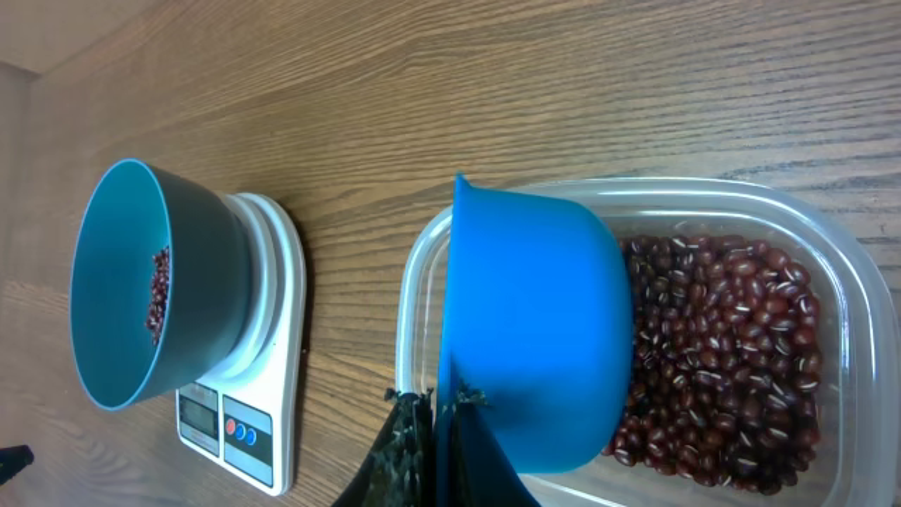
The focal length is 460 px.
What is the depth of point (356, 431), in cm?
30.7
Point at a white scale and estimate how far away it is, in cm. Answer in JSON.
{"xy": [235, 406], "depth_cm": 35.3}
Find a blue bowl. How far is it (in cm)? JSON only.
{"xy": [151, 211], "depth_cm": 36.4}
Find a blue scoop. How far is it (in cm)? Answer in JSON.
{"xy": [537, 338], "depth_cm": 10.7}
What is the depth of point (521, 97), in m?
0.259
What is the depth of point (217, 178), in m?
0.439
